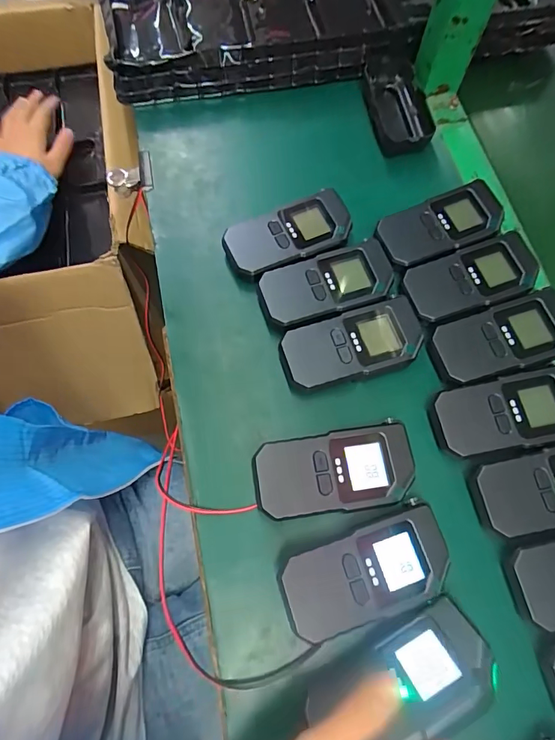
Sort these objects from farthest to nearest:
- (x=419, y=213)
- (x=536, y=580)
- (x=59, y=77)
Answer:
1. (x=59, y=77)
2. (x=419, y=213)
3. (x=536, y=580)

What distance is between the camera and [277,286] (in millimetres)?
359

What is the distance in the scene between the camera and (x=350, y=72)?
45.0cm

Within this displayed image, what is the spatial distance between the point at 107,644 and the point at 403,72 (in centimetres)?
61.4

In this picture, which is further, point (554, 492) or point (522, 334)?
point (522, 334)

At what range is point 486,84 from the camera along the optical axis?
518 mm

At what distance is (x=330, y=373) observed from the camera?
33.3 cm

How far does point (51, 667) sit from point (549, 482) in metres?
0.362

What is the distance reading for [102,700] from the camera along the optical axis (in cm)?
34.7

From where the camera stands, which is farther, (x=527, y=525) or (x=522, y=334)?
(x=522, y=334)

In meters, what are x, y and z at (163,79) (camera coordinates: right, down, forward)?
(-0.114, -0.290, 0.422)

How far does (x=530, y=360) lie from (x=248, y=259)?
0.800 ft

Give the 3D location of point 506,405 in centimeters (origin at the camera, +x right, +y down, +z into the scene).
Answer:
(17.6, 2.7, 32.6)

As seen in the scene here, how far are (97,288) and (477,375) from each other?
38.8 cm

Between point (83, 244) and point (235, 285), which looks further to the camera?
point (83, 244)

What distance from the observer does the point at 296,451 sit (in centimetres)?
30.5

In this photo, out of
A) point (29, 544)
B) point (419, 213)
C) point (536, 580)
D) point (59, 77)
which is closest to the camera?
point (536, 580)

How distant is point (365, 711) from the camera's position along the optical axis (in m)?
0.234

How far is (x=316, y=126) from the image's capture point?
0.437 meters

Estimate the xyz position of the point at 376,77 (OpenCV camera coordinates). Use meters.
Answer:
(0.105, -0.311, 0.449)

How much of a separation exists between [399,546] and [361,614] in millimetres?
50

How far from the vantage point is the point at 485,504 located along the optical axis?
0.308 metres

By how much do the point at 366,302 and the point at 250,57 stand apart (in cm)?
28.3
